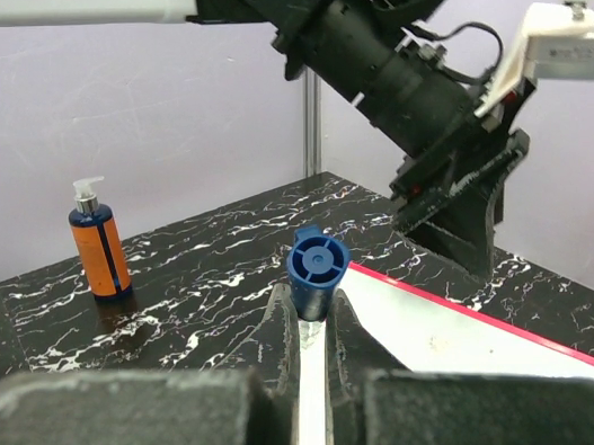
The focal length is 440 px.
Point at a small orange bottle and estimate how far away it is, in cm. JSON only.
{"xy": [92, 223], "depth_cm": 58.9}
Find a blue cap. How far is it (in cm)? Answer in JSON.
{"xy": [318, 260], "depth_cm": 8.9}
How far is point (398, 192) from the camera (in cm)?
29.8
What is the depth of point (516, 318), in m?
0.630
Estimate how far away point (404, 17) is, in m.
0.260
